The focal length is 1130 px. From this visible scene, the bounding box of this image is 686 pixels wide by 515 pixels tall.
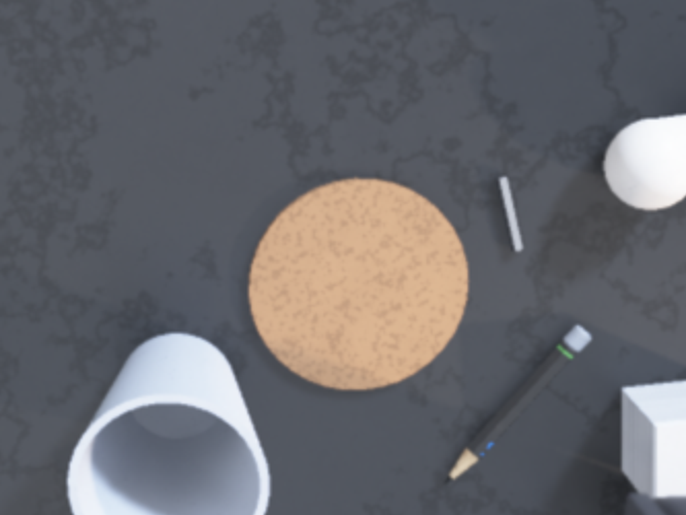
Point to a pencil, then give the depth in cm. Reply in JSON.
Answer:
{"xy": [522, 398], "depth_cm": 48.2}

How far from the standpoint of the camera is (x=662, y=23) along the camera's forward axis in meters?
0.454

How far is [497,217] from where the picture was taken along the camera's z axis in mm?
468

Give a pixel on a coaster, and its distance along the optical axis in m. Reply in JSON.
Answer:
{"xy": [357, 283], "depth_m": 0.465}

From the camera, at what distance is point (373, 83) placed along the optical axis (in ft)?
1.470

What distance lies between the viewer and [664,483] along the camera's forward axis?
0.465m

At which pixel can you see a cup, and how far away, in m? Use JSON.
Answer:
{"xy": [169, 462], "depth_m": 0.457}

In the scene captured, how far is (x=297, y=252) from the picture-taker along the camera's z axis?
459 millimetres

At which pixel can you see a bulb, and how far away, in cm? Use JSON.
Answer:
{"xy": [672, 151], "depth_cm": 43.5}

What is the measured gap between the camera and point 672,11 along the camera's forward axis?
454 millimetres

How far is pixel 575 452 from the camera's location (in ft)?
1.643
